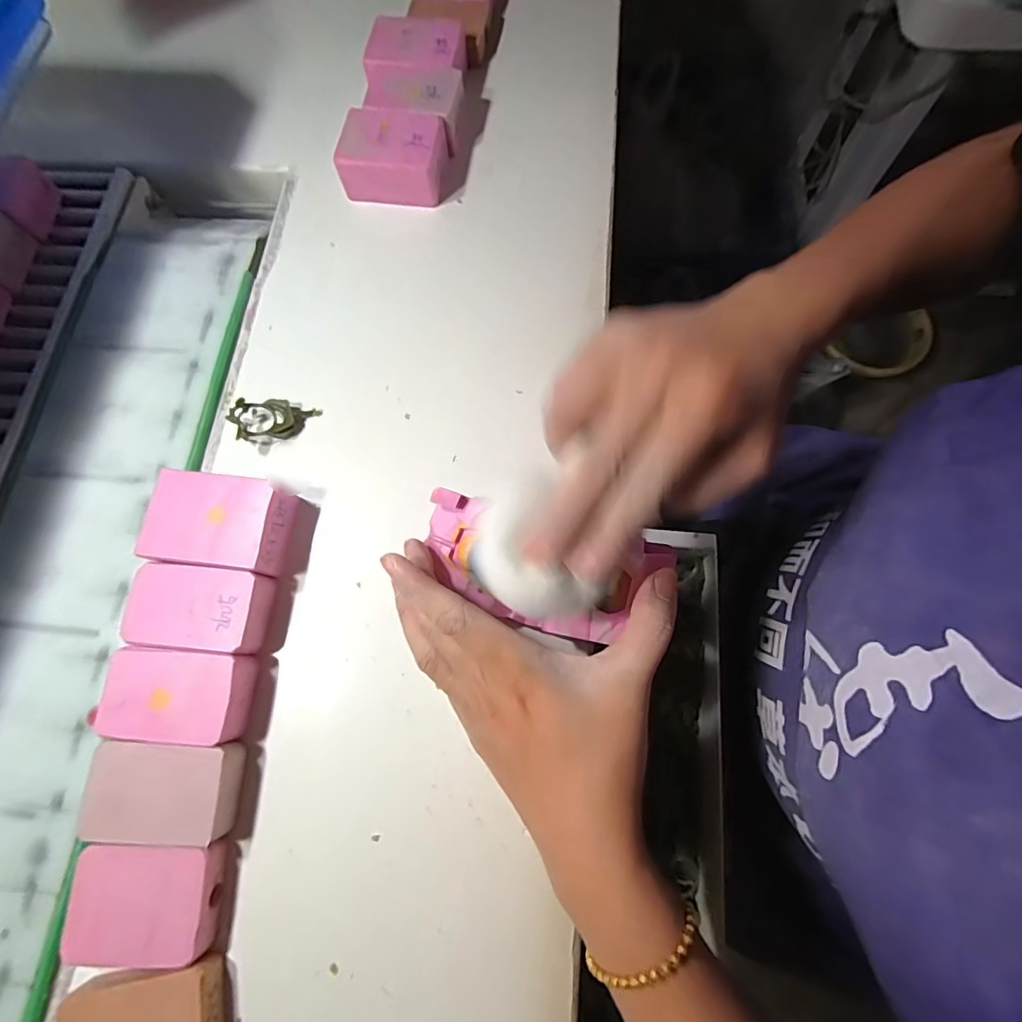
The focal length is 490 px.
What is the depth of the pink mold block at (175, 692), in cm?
27.2
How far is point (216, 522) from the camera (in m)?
0.28
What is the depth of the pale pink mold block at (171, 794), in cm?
25.9
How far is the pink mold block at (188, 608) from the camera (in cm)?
28.4
